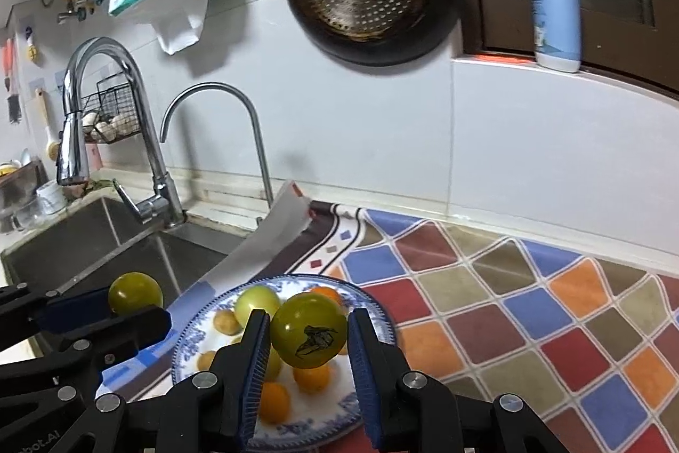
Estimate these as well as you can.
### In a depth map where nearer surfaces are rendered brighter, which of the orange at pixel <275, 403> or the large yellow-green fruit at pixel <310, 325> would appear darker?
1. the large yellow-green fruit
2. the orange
2. the orange

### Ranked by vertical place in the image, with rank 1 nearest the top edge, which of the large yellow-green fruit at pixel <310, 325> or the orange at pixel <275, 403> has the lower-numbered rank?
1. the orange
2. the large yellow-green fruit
2. the large yellow-green fruit

